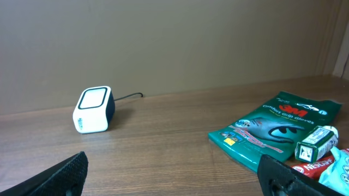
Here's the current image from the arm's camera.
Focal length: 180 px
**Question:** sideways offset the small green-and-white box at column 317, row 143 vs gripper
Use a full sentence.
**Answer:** Measured sideways from the fingers, the position of the small green-and-white box at column 317, row 143 is 23.3 centimeters right.

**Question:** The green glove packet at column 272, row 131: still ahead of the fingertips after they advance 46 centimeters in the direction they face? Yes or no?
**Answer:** no

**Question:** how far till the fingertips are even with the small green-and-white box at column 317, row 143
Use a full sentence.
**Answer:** Projected onto the approach axis, the distance from the fingertips to the small green-and-white box at column 317, row 143 comes to 15.7 centimeters.

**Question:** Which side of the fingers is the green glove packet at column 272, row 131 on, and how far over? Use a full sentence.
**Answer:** Measured sideways from the fingers, the position of the green glove packet at column 272, row 131 is 20.5 centimeters right.

